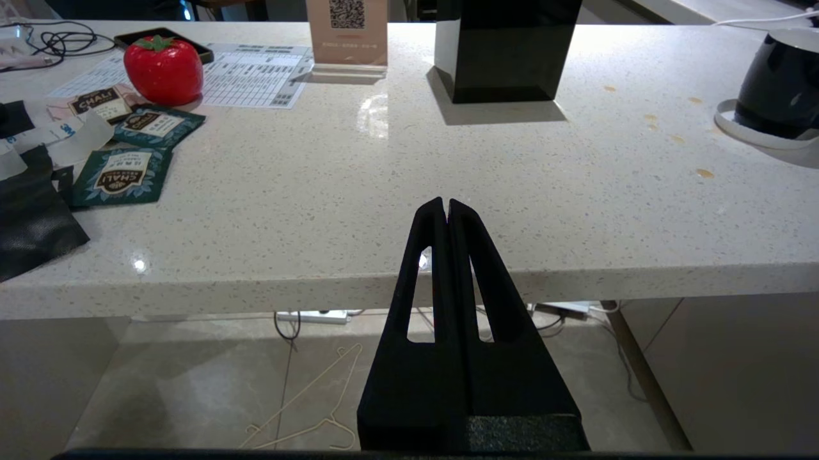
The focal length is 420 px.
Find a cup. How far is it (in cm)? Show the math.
Location: (777, 89)
Edges: (777, 30), (777, 136)
Size in pixels = 136 - 30 = 106 px
Real size ≈ 11.0 cm
Depth = focal length * real size / size in pixels = 420 * 11.0 / 106 = 43.6 cm
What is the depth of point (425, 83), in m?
0.57
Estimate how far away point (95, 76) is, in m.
0.55
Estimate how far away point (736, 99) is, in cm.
51.2
